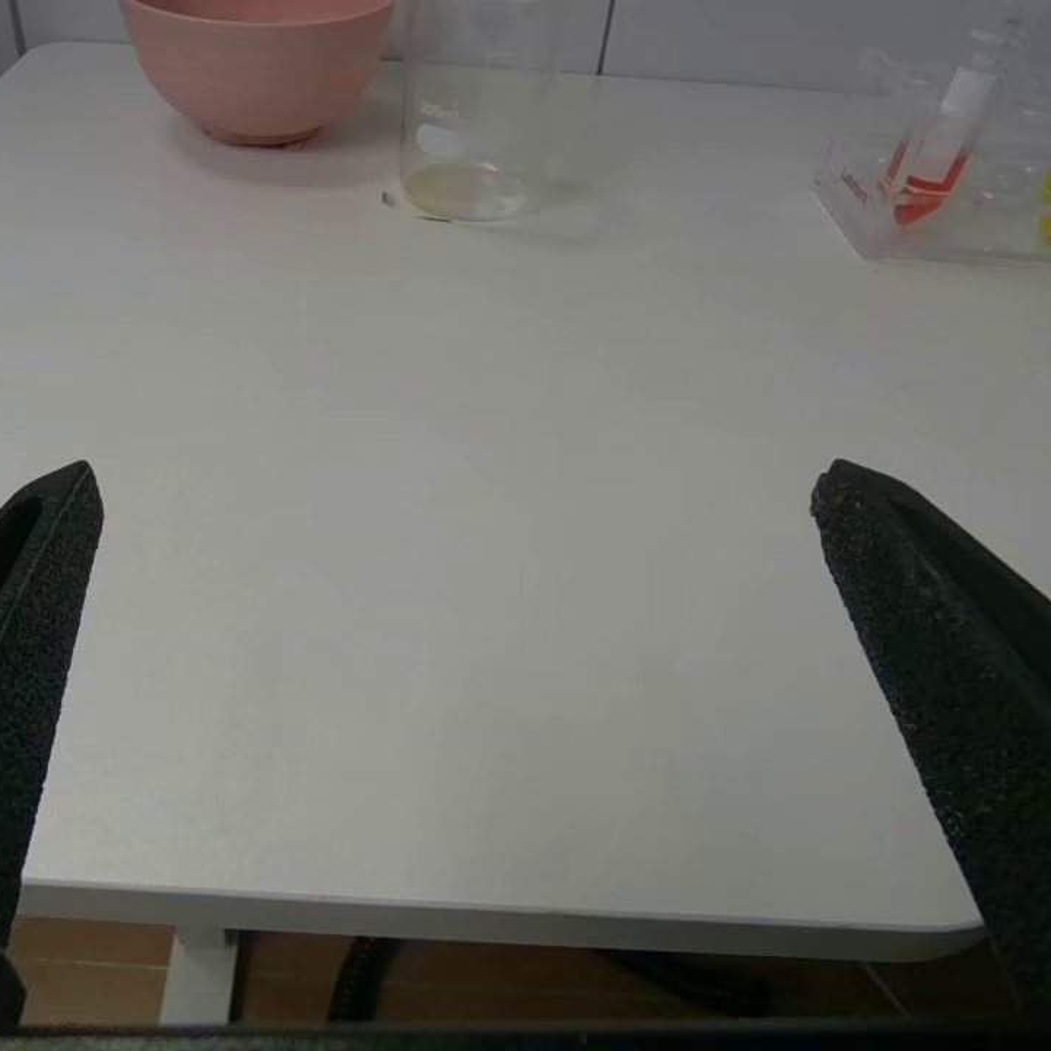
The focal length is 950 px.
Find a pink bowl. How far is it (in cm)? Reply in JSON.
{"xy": [260, 67], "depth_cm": 46.6}
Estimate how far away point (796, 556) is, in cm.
30.6
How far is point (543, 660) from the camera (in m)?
0.273
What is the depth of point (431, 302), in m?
0.402
